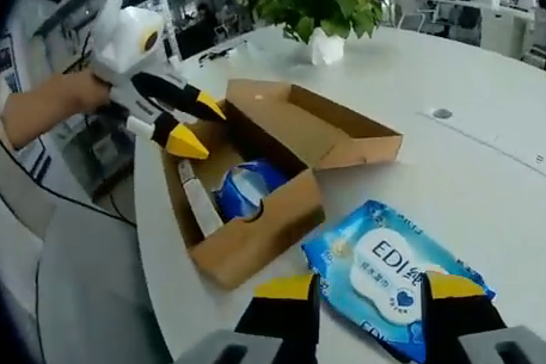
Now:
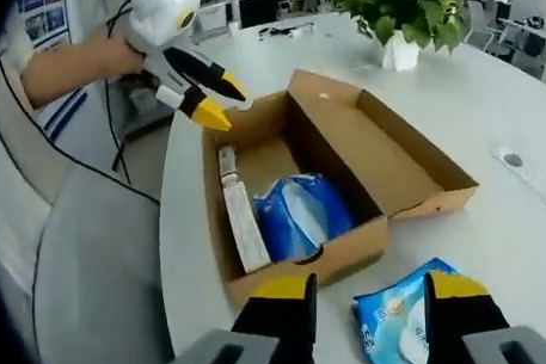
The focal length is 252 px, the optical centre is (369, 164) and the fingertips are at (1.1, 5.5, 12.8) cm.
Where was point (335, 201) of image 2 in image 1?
[274, 173]
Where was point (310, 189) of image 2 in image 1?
[253, 170]
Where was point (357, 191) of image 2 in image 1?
[292, 161]
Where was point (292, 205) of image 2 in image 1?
[240, 186]
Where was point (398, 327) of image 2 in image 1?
[346, 266]
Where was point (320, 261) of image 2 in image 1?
[264, 217]
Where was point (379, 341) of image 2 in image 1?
[331, 282]
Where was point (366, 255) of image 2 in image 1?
[305, 208]
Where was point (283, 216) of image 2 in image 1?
[234, 194]
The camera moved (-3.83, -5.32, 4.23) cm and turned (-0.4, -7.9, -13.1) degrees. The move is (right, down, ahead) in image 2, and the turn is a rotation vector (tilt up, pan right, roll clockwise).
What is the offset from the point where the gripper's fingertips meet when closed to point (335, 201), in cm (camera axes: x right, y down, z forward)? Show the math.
Match in image 1: (274, 173)
Lens distortion: small
With the camera's turn undone = (274, 173) rotated by (0.4, 7.9, 13.1) degrees = (312, 154)
Shift in y = 154 − 201 = -47 px
Pixels from centre = 154 − 164 = -10 px
Depth = (focal length × move down − pixels from centre × move ahead) / shift = (252 × (-5.32) − (-10) × 4.23) / (-47) = (-1340.64 − (-42.3)) / (-47) = -1298.34 / (-47) = 27.6 cm
Right of the camera = (x − centre x) × depth / focal length = (335 − 369) × 27.6 / 252 = -3.7 cm
Down from the camera = (y − centre y) × depth / focal length = (201 − 164) × 27.6 / 252 = 4.1 cm
Offset = (right, down, depth) − fingertips = (-3.7, 4.1, 27.6) − (1.1, 5.5, 12.8) = (-4.8, -1.4, 14.8) cm
Would the fingertips close on that exact spot? no
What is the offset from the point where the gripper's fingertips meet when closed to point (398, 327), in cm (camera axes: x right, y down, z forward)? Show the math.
Match in image 1: (346, 266)
Lens distortion: too large to triangulate
Estimated depth ≈ 18.9 cm
Right of the camera ≈ 2.6 cm
Down from the camera ≈ 14.5 cm
Offset = (right, down, depth) − fingertips = (2.6, 14.5, 18.9) − (1.1, 5.5, 12.8) = (1.5, 9.0, 6.1) cm
Would the fingertips close on that exact spot? no
